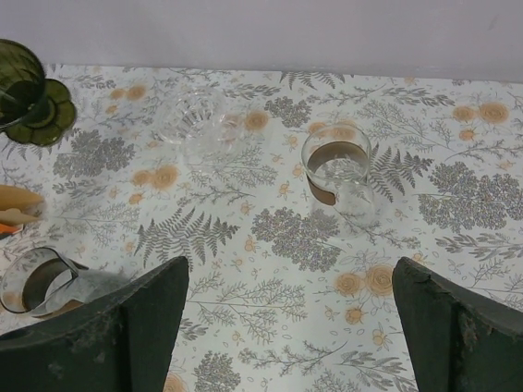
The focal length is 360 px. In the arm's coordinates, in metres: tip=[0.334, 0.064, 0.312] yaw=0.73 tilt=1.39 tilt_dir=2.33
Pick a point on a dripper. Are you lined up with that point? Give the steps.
Dripper: pixel (23, 92)
Where the gripper would land if it went straight down: (334, 364)
Error right in the image ≈ -0.320 m
Error up in the image ≈ 0.273 m
Image right, in the arm's axes = (cos(yaw), sin(yaw)) = (cos(0.73), sin(0.73)) = (0.745, 0.667)
Image up, in the arm's axes = (-sin(yaw), cos(yaw)) = (-0.667, 0.745)
Move = error right · image right + error up · image up = -0.320 · (0.745, 0.667) + 0.273 · (-0.667, 0.745) = (-0.420, -0.010) m
Target = tip + move = (0.334, 0.064) + (-0.420, -0.010) = (-0.086, 0.054) m
Length of the move = √((-0.420)² + (-0.010)²) = 0.420 m
Lined up (within 0.02 m)? 0.420 ≥ 0.02, so no
